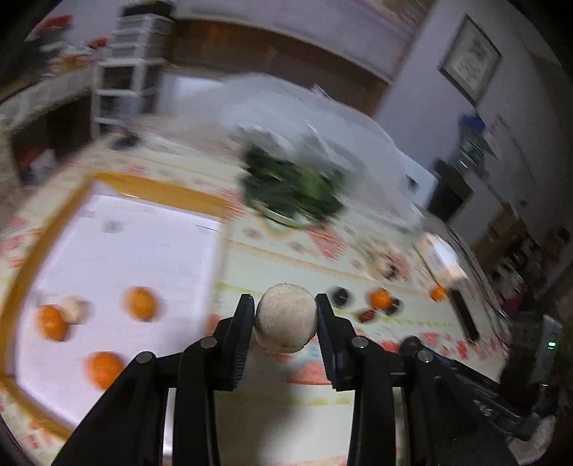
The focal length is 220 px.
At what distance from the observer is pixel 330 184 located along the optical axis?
38.5 centimetres

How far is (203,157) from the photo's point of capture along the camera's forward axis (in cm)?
41.8

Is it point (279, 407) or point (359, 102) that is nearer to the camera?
point (279, 407)

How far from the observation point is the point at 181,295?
0.697 ft

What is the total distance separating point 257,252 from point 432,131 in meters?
1.693

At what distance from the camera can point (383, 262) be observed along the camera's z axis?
358 mm

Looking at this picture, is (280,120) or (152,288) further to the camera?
(280,120)

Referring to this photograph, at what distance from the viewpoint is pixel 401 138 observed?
1295mm

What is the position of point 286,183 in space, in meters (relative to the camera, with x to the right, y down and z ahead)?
(0.003, -0.094, 0.338)

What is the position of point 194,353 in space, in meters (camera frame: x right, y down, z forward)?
(-0.034, 0.041, 0.070)

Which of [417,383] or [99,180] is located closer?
[417,383]

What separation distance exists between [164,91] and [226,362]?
1.663 m

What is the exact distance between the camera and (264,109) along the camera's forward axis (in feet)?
1.556

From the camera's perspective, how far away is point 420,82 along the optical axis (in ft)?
3.184

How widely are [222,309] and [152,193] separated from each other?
0.191 meters

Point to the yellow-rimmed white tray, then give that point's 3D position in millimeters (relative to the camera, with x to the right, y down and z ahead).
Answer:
[150, 191], at (-189, -73, 264)

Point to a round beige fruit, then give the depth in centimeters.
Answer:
(286,317), 10.3 centimeters

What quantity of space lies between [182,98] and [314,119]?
0.608 meters

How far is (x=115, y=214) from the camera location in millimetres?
240
